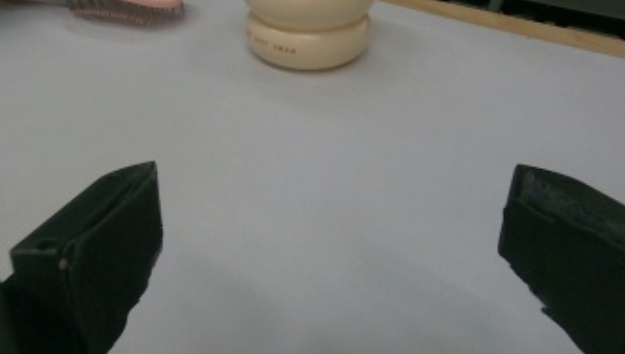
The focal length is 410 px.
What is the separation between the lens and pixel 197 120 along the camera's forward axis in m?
0.261

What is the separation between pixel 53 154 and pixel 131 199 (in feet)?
0.655

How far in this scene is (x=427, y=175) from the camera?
0.764 feet

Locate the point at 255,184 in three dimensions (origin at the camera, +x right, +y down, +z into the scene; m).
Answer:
(-0.032, 0.004, 0.222)

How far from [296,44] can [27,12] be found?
11.72 inches

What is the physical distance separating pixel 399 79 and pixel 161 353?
0.243 m

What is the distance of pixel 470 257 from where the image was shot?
0.193 meters

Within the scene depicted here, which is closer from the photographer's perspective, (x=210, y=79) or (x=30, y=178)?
(x=30, y=178)

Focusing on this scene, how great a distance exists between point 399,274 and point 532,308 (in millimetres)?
55

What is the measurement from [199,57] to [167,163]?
0.132m

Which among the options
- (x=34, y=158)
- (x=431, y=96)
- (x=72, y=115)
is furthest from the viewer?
(x=431, y=96)

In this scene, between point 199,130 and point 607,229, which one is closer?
point 607,229

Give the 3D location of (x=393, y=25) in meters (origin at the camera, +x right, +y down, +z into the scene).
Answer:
(0.077, -0.144, 0.385)

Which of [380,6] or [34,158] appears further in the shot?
[380,6]

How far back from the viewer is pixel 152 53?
1.077ft

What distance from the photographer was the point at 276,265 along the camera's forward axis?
0.609 ft

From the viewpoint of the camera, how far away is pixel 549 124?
0.273 m

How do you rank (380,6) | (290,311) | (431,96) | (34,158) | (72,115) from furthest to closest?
(380,6), (431,96), (72,115), (34,158), (290,311)

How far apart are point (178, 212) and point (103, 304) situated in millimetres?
142

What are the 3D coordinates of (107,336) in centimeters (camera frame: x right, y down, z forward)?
(-3.5, 2.7, 6.8)

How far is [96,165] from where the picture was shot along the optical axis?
0.745 ft

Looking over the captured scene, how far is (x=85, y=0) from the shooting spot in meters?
0.374

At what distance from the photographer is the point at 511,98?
0.967ft
